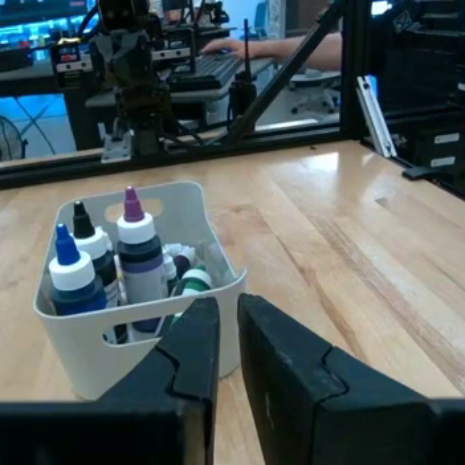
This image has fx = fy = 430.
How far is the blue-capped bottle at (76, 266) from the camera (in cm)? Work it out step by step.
True span ~ 2.6 cm
Edge pixels: (50, 272), (92, 264)
Apparent span = sqrt((92 - 50)**2 + (272 - 264)**2) = 43 px
Depth = focal length * true span / apparent span = 430 * 2.6 / 43 = 26.0 cm
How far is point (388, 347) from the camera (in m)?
0.311
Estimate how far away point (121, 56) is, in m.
0.505
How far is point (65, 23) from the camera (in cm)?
139.0
